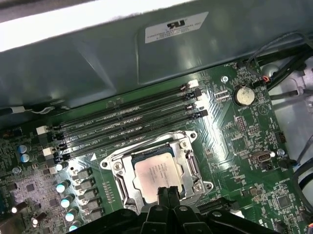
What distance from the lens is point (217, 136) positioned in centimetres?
20.5

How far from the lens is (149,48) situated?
0.357 ft

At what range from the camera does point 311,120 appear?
229 mm

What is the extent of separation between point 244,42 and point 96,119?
0.152 m

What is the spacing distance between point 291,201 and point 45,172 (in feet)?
0.854

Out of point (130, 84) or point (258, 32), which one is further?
point (130, 84)

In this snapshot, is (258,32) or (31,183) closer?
(258,32)

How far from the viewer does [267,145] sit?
210mm

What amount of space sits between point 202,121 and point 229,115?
0.031 m

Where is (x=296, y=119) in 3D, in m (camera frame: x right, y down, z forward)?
(0.167, 0.000, 0.229)

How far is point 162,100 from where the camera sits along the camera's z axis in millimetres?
200

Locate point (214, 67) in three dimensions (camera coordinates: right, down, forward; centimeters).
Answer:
(6.4, -5.6, 20.8)

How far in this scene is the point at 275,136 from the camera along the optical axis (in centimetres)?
21.1

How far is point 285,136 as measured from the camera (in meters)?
0.226

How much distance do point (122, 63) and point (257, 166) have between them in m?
0.179

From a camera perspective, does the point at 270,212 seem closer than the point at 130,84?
No

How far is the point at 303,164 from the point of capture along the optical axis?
182 mm
